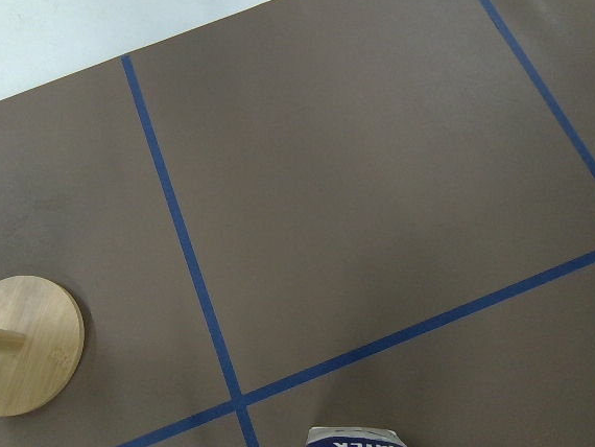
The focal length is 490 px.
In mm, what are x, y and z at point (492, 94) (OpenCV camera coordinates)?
(203, -135, 510)

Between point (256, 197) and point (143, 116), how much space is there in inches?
6.30

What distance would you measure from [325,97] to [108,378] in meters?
0.354

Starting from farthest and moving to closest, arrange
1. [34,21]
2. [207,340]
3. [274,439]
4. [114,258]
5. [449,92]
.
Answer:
1. [34,21]
2. [449,92]
3. [114,258]
4. [207,340]
5. [274,439]

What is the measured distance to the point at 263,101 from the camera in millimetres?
525

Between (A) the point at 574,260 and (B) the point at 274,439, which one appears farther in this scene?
(A) the point at 574,260

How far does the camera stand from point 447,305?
1.471 ft

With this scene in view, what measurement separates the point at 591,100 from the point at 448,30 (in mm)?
165

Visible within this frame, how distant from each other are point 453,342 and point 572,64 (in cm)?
32.2

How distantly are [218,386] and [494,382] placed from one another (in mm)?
244

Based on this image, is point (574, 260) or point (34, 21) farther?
point (34, 21)

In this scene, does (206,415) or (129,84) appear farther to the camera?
(129,84)

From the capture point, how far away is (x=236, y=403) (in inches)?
17.08

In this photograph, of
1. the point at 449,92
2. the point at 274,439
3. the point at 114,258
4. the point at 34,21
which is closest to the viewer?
the point at 274,439

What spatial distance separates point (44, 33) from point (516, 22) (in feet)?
1.884

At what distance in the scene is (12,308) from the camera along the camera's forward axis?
0.459m

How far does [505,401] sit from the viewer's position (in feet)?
1.381

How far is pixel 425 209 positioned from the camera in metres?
0.477

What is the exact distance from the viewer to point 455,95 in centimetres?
51.3

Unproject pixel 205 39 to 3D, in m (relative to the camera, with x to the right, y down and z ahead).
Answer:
(-0.106, -0.211, 0.554)

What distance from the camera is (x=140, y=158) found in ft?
1.685

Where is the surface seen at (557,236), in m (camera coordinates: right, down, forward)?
(0.246, 0.012, 0.461)

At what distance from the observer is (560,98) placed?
0.504 m
